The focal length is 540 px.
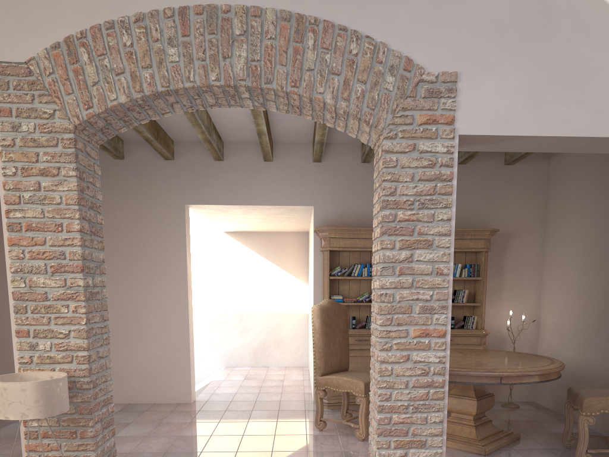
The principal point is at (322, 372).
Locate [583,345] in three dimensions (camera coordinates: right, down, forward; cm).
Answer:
(259, -27, 536)

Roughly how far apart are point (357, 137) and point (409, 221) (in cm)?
73

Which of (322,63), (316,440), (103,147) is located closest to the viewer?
(322,63)

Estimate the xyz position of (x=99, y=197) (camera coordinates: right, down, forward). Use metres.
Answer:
(-1.43, -1.12, 3.45)

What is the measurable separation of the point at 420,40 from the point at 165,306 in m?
3.99

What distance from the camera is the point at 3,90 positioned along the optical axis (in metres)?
3.03

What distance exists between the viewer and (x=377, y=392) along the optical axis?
3396mm

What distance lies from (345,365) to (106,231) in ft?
10.1

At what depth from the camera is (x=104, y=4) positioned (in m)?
2.99

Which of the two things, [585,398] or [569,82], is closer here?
[569,82]

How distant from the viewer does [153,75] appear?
3046mm

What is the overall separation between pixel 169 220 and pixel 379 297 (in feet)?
11.7

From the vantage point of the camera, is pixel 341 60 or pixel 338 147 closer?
pixel 341 60

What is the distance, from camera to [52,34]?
9.84 ft

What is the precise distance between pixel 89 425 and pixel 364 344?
3.35 meters

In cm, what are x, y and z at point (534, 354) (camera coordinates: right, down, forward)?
(194, -16, 494)

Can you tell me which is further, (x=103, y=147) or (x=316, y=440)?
(x=103, y=147)

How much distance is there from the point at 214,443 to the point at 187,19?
10.1 ft

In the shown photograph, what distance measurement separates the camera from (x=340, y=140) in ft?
19.0

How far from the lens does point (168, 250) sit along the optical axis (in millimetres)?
6017

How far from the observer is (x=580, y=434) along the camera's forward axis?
4069 mm

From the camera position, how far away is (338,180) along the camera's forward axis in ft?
19.6

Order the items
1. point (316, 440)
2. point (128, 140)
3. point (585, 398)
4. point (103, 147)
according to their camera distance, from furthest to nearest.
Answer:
point (128, 140) > point (103, 147) > point (316, 440) > point (585, 398)
